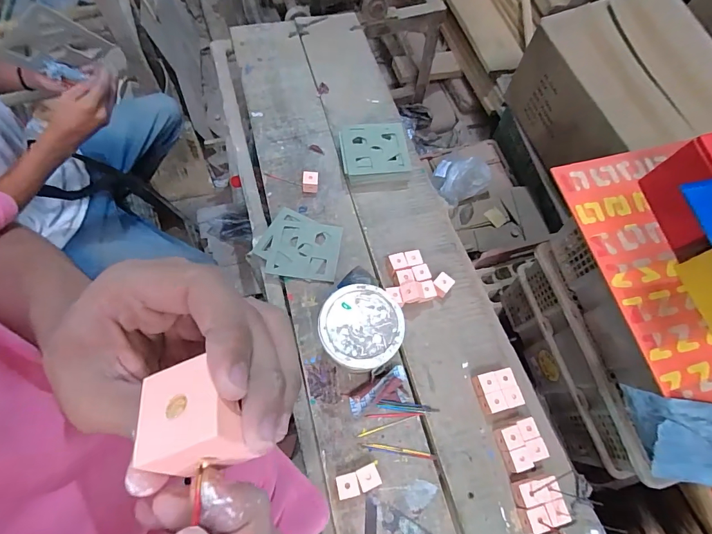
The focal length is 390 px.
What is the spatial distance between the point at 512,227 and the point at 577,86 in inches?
17.61

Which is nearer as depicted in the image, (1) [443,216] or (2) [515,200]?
(1) [443,216]

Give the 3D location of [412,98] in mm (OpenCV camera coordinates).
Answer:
(248, -737, 1690)

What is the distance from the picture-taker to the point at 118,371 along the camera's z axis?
6.26 inches

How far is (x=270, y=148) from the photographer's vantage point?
89.4 centimetres

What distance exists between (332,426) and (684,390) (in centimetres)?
53.9

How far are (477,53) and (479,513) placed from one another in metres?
1.596

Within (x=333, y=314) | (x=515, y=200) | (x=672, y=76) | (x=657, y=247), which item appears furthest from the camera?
(x=515, y=200)

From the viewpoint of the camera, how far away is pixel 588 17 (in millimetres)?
1088

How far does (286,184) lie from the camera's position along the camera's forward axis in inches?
33.88

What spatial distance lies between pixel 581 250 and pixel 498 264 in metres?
0.422

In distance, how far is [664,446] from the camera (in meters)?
0.568

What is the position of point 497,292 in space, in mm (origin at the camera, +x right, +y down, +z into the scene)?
(409, 74, 1122)

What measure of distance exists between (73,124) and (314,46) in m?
0.690

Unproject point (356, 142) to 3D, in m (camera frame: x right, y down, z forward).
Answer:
(0.001, -0.276, 0.860)

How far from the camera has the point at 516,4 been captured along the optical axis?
64.12 inches

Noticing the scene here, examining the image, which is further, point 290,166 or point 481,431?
point 290,166

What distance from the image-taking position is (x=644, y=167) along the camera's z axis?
72.5cm

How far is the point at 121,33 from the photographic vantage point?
1.082 m

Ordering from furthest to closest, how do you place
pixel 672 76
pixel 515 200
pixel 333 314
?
pixel 515 200
pixel 672 76
pixel 333 314

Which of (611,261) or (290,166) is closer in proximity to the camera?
(611,261)

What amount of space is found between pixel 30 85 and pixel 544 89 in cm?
127.3

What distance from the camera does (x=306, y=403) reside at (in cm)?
68.1
